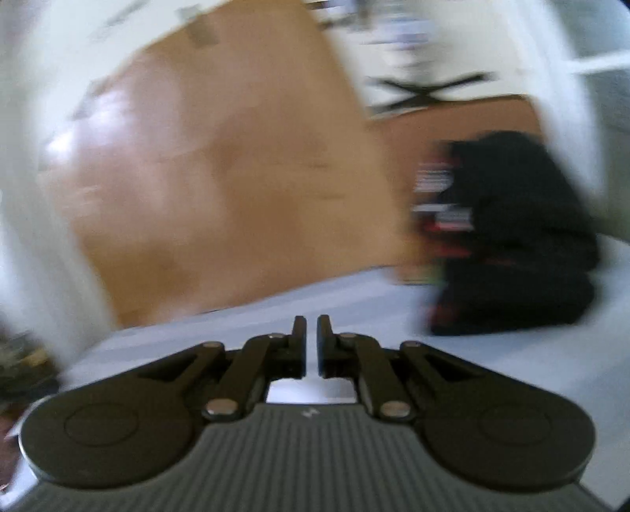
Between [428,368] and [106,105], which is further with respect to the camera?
[106,105]

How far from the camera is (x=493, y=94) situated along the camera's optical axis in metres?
0.423

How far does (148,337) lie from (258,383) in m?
0.617

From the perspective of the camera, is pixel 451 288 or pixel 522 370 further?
pixel 451 288

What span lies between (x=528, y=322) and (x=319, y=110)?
450 mm

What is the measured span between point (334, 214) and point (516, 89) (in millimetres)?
469

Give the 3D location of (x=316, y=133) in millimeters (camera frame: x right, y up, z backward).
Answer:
(16, 205, -487)

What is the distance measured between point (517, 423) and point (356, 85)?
52.4cm

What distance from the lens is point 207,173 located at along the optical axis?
20.86 inches

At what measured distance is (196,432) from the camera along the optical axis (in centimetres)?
4.6

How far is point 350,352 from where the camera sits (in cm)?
9.0

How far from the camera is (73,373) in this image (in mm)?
489

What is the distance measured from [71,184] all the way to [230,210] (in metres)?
0.475

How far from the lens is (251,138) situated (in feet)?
1.647

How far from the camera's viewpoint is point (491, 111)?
0.418 meters

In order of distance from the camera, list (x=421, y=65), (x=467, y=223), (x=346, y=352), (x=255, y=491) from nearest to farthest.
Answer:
(x=255, y=491)
(x=346, y=352)
(x=467, y=223)
(x=421, y=65)

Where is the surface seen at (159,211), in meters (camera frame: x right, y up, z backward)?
(-0.316, 0.082, -0.564)

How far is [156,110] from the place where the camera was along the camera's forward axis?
491mm

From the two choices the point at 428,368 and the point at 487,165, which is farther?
the point at 487,165

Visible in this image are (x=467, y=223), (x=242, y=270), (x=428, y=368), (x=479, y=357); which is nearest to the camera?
(x=428, y=368)

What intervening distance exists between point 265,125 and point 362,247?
0.286 m

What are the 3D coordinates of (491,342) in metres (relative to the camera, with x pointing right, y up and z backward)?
(0.166, -0.084, -0.217)

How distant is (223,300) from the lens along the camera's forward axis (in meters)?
0.612
